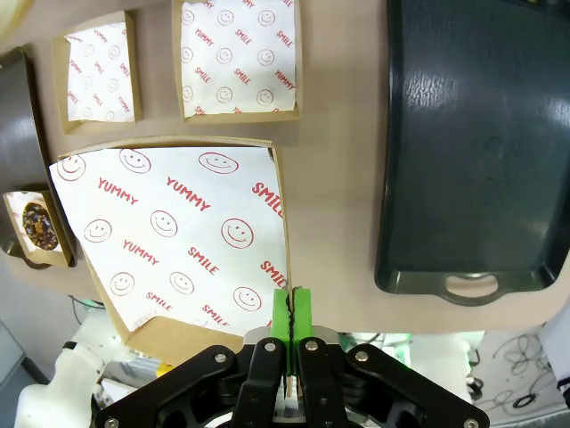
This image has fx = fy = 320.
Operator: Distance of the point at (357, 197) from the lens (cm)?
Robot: 36.9 centimetres
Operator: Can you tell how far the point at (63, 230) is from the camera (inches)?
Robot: 17.5 inches
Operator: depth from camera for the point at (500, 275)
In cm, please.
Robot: 38.6 centimetres
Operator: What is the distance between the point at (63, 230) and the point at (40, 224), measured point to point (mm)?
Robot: 53 millimetres
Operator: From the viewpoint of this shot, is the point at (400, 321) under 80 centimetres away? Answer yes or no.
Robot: yes
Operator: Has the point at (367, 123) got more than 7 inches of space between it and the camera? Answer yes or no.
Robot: yes
